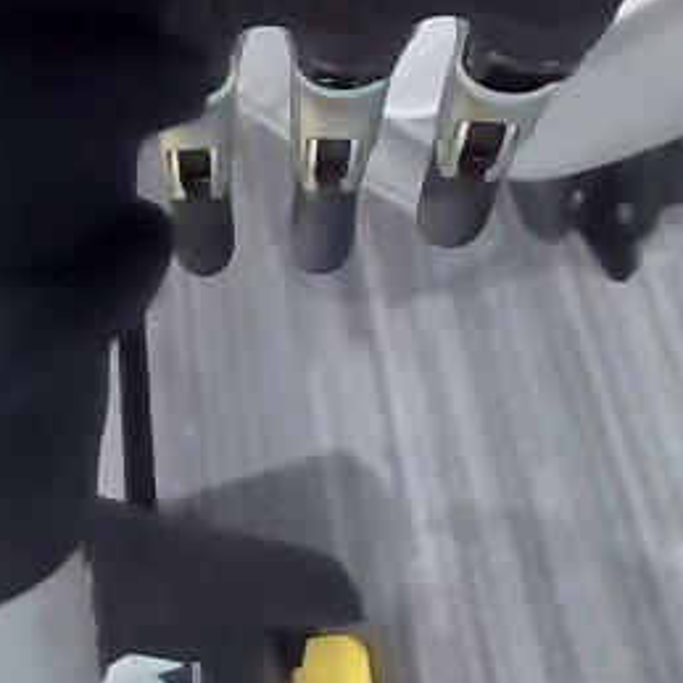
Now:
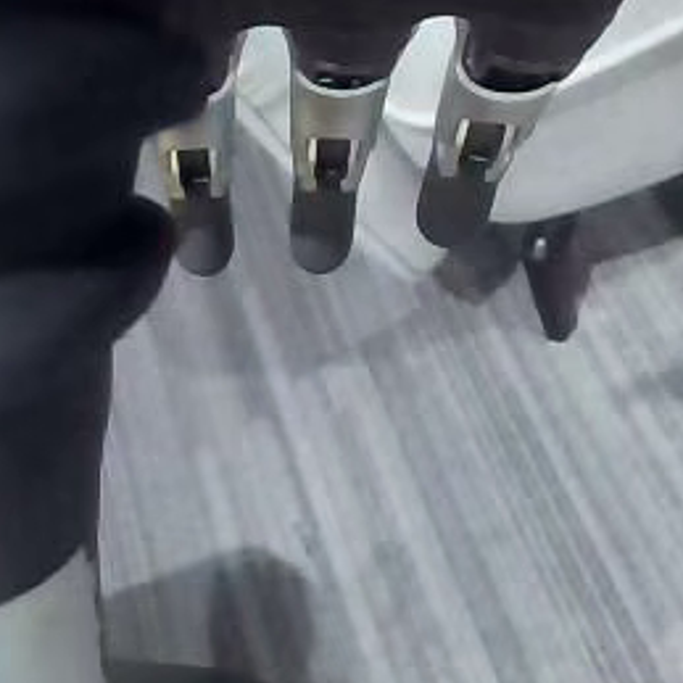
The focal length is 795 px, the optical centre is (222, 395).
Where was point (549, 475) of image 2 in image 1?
[592, 406]
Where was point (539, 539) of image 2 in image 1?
[574, 462]
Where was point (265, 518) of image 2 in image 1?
[354, 427]
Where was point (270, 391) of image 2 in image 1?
[370, 317]
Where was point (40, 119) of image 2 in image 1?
on the gripper
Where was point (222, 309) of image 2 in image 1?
hidden
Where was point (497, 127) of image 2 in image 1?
on the gripper
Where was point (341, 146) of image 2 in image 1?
on the gripper
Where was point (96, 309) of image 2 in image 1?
on the gripper
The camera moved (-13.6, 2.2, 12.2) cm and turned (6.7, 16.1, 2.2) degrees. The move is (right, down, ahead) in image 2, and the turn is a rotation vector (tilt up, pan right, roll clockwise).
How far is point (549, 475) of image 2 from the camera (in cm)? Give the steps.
In image 1: (592, 406)
Lens distortion: small
With the camera's turn undone = (592, 406) rotated by (-6.7, -16.1, -2.2) degrees = (349, 486)
Parallax in x = 349 - 549 = -200 px
Pixels from centre = 349 - 222 = 127 px
Depth = (focal length × move right - pixels from centre × move ahead) / parallax = (795 × (-13.6) - 127 × 12.2) / (-200) = (-10812 - 1549.4) / (-200) = -12361.4 / (-200) = 61.8 cm
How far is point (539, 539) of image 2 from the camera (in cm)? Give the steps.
In image 1: (574, 462)
Lens distortion: small
With the camera's turn undone = (574, 462) rotated by (-6.7, -16.1, -2.2) degrees = (338, 540)
Parallax in x = 338 - 539 = -201 px
Pixels from centre = 338 - 222 = 116 px
Depth = (focal length × move right - pixels from centre × move ahead) / parallax = (795 × (-13.6) - 116 × 12.2) / (-201) = (-10812 - 1415.2) / (-201) = -12227.2 / (-201) = 60.8 cm
